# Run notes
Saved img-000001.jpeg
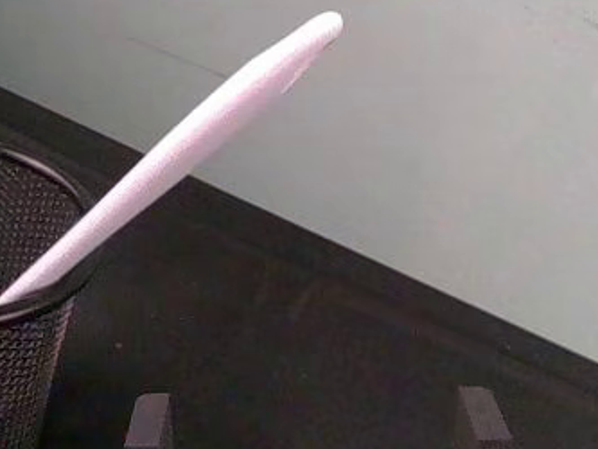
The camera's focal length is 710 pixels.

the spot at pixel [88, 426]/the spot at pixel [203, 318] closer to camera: spot at pixel [88, 426]
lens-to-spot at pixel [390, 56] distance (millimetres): 691
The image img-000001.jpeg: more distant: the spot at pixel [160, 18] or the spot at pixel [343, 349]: spot at pixel [160, 18]
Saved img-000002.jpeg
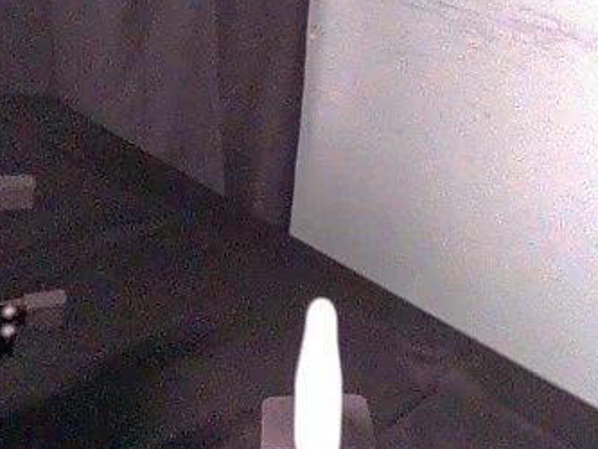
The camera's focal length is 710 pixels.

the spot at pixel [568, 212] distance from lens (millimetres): 750
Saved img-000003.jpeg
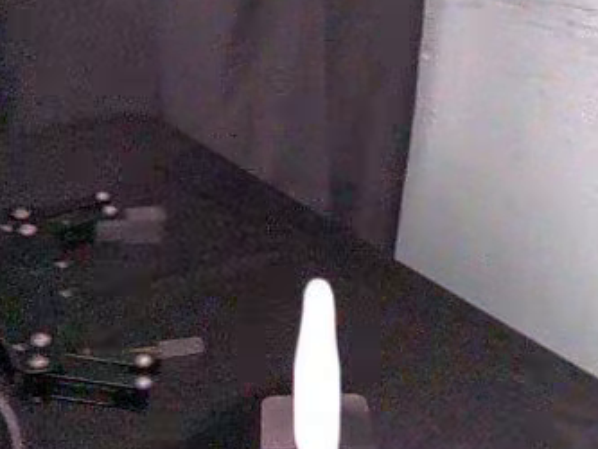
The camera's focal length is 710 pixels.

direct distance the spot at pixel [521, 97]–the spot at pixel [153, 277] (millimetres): 470
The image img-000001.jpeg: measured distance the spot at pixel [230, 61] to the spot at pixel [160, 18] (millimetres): 89
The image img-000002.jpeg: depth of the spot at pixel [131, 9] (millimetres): 810
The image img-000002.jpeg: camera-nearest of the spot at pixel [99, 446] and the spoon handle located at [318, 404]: spoon handle located at [318, 404]
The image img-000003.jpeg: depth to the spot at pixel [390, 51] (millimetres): 817
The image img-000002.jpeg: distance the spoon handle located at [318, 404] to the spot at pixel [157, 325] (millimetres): 351
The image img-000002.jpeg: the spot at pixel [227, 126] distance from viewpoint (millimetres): 918
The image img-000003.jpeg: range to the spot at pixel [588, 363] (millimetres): 826
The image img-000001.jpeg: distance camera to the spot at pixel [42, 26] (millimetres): 774
